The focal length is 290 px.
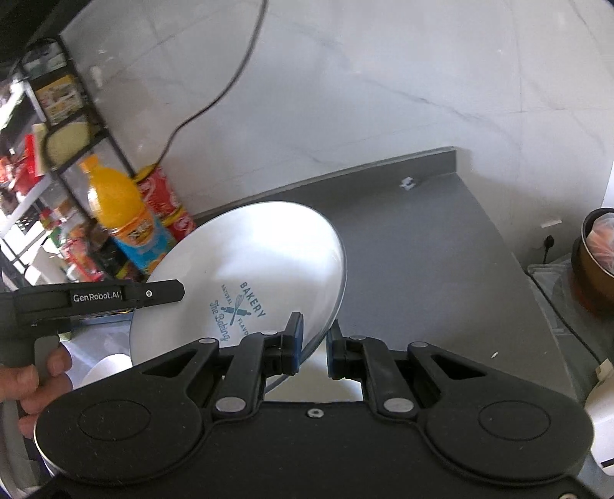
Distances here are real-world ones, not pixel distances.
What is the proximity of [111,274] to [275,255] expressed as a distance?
351 millimetres

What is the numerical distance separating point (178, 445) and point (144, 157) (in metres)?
0.55

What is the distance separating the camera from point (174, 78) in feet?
1.15

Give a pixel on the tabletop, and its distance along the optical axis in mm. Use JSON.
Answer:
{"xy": [422, 269], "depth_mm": 343}

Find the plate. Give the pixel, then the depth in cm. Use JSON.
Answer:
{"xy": [246, 276], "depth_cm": 19.1}

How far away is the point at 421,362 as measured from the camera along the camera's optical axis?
2.91 inches

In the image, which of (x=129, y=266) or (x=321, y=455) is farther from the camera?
(x=129, y=266)

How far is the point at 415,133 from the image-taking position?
0.43 m

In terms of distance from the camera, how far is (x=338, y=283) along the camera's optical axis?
0.464 ft

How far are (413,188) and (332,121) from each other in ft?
0.58

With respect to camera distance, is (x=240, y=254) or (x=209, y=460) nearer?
(x=209, y=460)

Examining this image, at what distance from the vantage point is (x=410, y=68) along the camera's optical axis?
349mm

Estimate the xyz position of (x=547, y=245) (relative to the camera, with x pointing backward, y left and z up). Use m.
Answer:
(-0.593, -0.643, 0.025)

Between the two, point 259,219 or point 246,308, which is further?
point 259,219

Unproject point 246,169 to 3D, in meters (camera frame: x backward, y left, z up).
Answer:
(-0.480, 0.123, 0.151)

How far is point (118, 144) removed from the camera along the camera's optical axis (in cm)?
41.5

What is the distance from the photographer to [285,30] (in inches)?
12.27

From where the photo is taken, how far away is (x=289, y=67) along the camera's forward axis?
0.35 m

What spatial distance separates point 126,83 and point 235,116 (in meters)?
0.22
